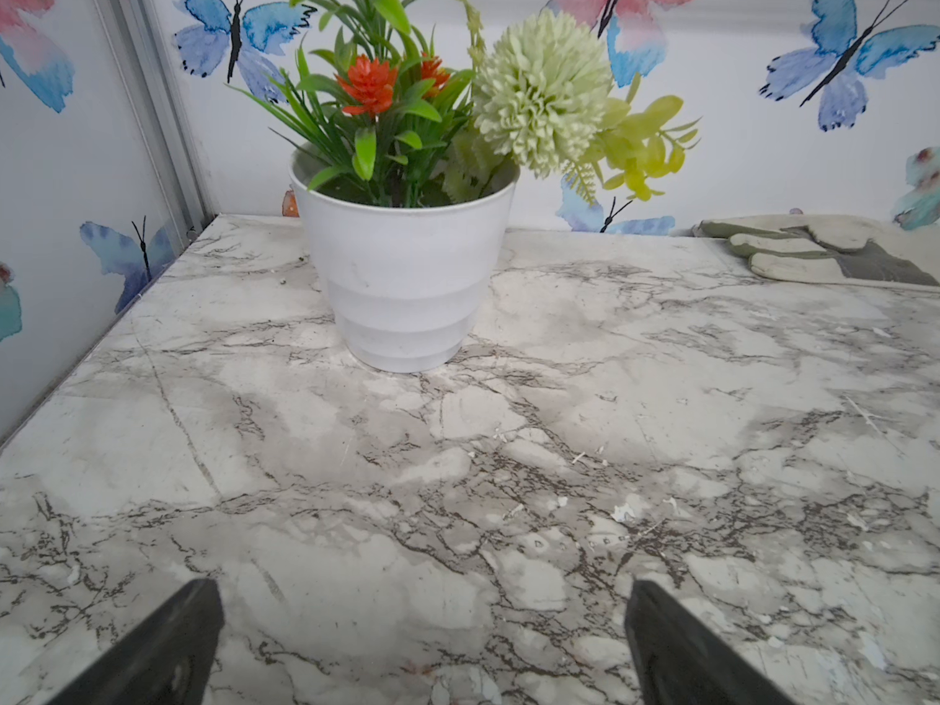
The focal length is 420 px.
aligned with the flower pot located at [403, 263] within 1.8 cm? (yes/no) no
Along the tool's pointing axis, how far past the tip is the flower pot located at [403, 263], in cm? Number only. 14.2
